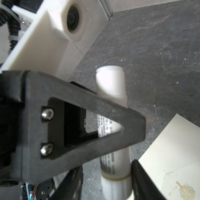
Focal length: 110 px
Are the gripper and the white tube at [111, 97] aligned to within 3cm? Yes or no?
No.
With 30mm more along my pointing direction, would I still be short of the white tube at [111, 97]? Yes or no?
No.
